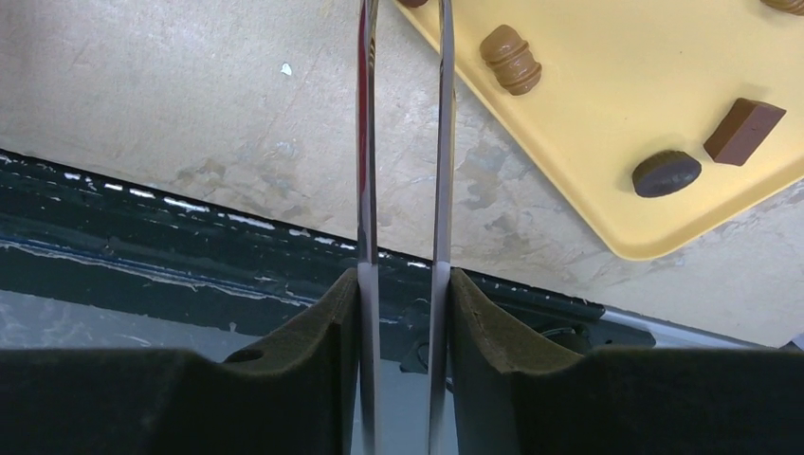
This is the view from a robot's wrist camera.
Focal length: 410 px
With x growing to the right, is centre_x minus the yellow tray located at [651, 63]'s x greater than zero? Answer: no
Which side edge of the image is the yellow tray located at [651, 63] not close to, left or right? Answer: left
